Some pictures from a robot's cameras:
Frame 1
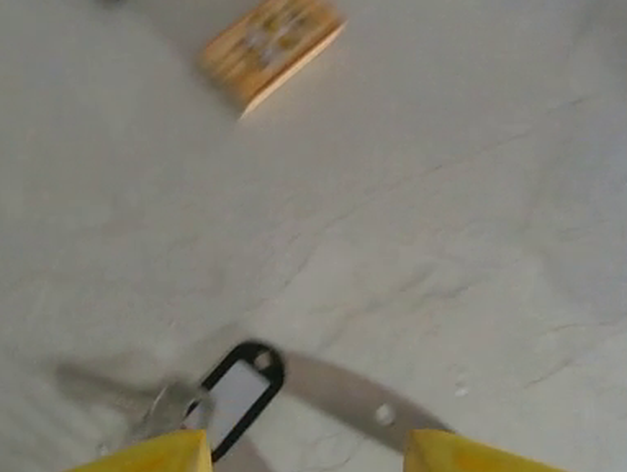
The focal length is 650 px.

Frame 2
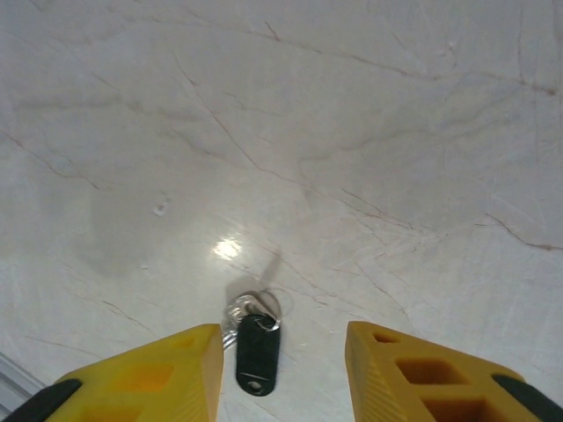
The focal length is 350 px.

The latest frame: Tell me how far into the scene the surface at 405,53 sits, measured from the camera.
0.121 m
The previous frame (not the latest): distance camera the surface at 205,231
0.237 m
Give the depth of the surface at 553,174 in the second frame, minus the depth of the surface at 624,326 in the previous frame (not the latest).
-0.175 m
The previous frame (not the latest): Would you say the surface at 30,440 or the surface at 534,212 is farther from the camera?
the surface at 534,212
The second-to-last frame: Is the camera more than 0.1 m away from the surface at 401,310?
yes
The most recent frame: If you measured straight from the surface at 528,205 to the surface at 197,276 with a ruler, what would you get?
0.142 m
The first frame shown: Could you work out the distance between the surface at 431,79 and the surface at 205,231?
0.129 m
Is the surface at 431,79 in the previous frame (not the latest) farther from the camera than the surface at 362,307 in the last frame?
yes
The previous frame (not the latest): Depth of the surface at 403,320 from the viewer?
0.256 m
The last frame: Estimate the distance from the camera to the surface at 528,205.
0.123 m
